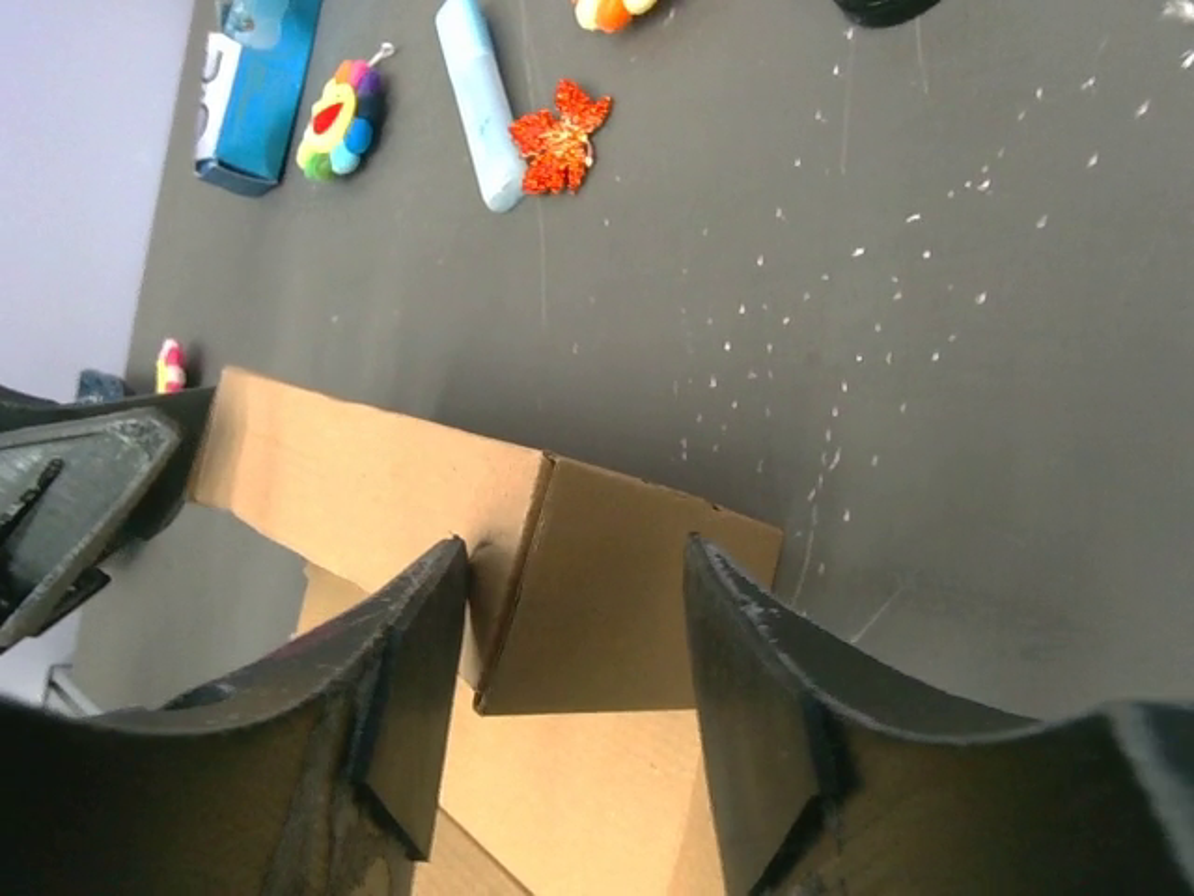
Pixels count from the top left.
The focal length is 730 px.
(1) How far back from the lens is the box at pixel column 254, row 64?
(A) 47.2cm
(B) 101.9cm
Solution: A
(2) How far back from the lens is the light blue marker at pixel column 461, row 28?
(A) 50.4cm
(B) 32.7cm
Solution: B
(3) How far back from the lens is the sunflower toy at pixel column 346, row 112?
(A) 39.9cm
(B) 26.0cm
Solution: A
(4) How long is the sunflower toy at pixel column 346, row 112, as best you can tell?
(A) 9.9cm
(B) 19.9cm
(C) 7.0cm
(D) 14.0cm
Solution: C
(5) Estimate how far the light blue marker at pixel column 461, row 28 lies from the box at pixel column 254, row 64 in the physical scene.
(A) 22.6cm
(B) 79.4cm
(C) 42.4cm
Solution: A
